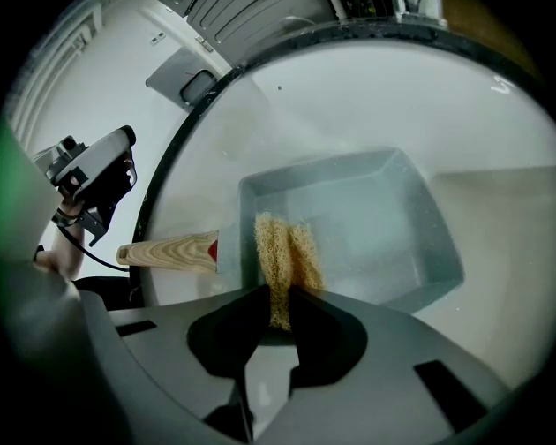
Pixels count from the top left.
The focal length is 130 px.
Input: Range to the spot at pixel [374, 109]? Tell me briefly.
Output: Somewhere near 4.1 inches.
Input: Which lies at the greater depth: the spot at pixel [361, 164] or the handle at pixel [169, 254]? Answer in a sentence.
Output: It's the spot at pixel [361, 164].
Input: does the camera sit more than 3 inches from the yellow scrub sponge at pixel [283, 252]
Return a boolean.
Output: True
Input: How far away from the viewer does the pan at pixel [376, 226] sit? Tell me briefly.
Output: Close to 4.8 inches.
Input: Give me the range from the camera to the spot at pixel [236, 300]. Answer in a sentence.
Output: It's about 2.9 inches away.
